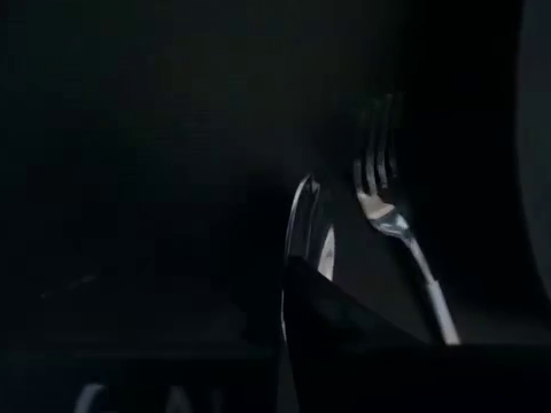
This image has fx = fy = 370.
Could you figure out which of the spot at 245,325 and the spot at 414,325 is farther away?
Answer:
the spot at 414,325
Estimate the distance that separates the spot at 23,16 and the spot at 245,325. No need to be exact.
Answer:
4 in
Can you estimate how far the spot at 88,335 is from the spot at 491,328? No need to be exact.
Answer:
7 in
the camera and the spot at 88,335 more than 8 in apart? Reply YES or NO.
Answer:
NO
I want to know how far the spot at 294,238 is from the camera. No need to be exact.
Answer:
5 in
i need the depth for the spot at 23,16
No need to be exact.
Answer:
4 in
